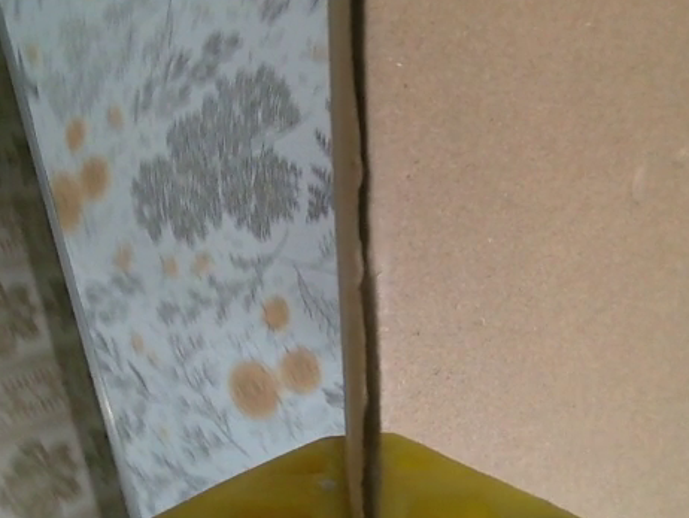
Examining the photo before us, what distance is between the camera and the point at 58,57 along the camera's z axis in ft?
1.463

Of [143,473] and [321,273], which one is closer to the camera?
[321,273]

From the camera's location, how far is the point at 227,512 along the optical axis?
6.9cm

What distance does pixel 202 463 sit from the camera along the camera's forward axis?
16.27 inches

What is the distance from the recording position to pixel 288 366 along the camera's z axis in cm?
36.9

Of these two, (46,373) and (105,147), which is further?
(46,373)

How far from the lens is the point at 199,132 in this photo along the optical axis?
0.387 m

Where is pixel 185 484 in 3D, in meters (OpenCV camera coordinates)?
(-0.115, 0.163, 0.423)

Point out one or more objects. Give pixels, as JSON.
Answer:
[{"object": "upright cardboard panel", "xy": [555, 193]}]

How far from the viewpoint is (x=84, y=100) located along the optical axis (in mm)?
437

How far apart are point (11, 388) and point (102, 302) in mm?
117

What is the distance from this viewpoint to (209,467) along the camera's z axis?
1.344 feet

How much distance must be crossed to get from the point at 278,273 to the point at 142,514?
234mm

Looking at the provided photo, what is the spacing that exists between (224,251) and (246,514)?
0.324m

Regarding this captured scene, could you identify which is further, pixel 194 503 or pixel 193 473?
pixel 193 473

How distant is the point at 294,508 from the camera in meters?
0.071

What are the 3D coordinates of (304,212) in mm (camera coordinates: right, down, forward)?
(-24, -28, 353)

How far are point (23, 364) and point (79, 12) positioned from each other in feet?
0.945
